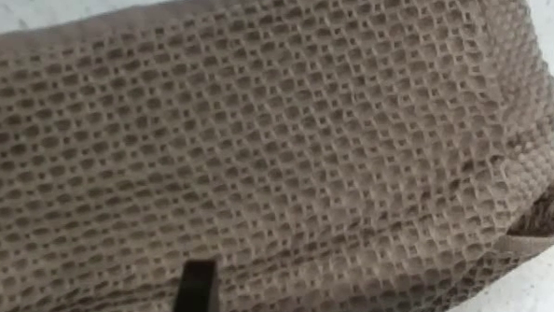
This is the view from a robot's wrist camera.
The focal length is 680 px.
(1) Tell me the distance from the camera to the spot at pixel 132,185.
Solution: approx. 19.1 cm
(2) Tell me the distance from the camera to the spot at pixel 164,94.
Solution: approx. 18.8 cm
(3) Tell me the distance from the camera to the spot at pixel 198,129.
Solution: approx. 19.0 cm
(4) Tell me the distance from the camera to the spot at pixel 165,124.
Solution: approx. 18.9 cm
(5) Tell me the distance from the camera to the spot at pixel 364,158.
Solution: approx. 19.5 cm
(6) Tell me the distance from the camera to the spot at pixel 383,219.
Solution: approx. 19.3 cm
(7) Determine whether the spot at pixel 148,193 is located at a distance greater than 30 cm from the camera. (yes/no)
Solution: no
(8) Find the real distance, not the image one, between the spot at pixel 383,219 and the spot at pixel 364,158.
Solution: approx. 1.8 cm
